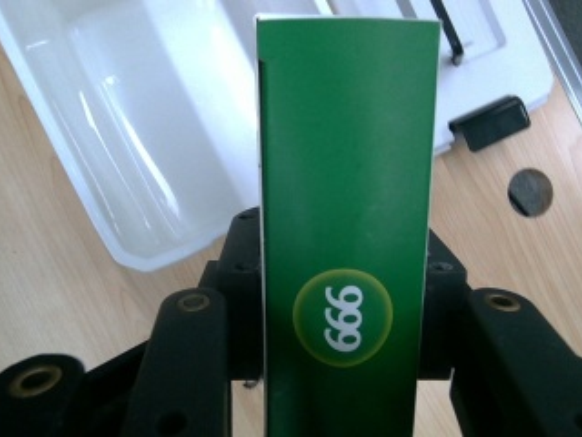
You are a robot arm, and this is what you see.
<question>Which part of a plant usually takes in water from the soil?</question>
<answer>The roots</answer>
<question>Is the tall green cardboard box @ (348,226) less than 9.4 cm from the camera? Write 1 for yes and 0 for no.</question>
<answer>1</answer>
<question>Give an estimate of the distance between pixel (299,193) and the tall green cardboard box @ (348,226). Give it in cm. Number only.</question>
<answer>1.0</answer>
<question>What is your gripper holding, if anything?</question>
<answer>It is holding a green box between its black jaws.</answer>
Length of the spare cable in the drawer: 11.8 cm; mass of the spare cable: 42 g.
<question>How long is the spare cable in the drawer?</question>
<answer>The spare cable is 11.8 cm long.</answer>
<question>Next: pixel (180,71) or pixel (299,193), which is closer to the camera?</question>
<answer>pixel (299,193)</answer>
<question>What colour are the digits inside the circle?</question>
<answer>White</answer>
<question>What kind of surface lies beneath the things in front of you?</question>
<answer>A light wood-effect surface</answer>
